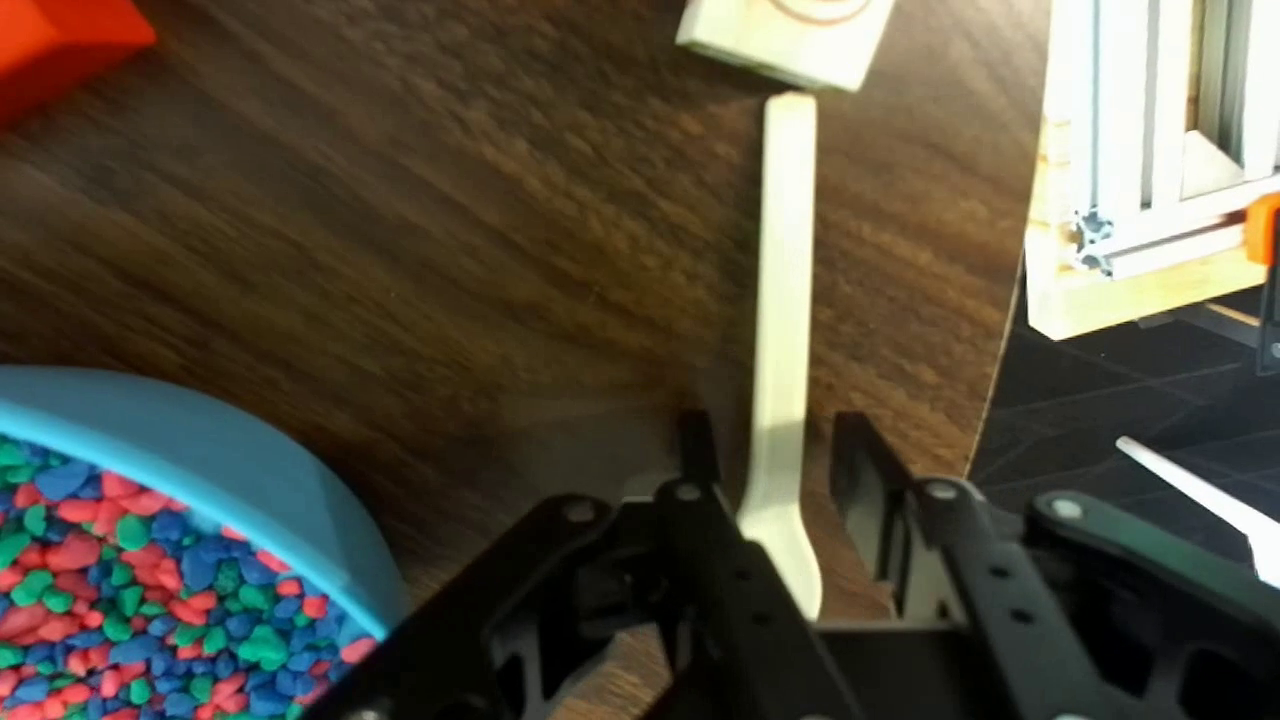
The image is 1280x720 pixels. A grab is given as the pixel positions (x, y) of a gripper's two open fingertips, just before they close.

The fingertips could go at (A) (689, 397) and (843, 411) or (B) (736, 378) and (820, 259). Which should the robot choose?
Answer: A

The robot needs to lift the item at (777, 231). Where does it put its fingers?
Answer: [[705, 323], [847, 319]]

